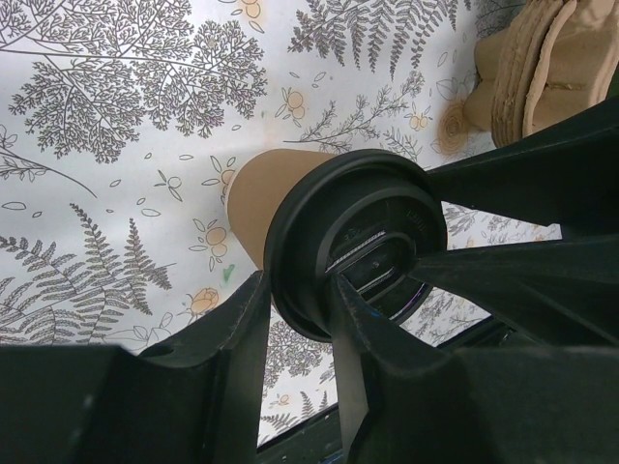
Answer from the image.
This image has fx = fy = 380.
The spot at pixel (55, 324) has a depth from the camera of 199 mm.
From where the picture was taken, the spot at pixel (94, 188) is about 187 mm away.
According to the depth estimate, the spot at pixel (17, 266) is 181 mm from the camera.
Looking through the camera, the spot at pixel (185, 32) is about 185 mm away.
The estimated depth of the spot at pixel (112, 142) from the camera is 184 mm.
